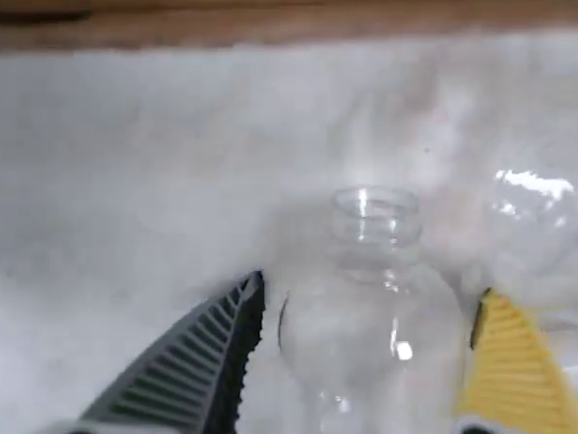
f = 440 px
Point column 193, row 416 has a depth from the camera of 8.3 centimeters.
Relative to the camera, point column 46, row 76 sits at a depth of 10.9 centimeters.
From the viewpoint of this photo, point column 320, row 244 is 12.2 centimeters away.
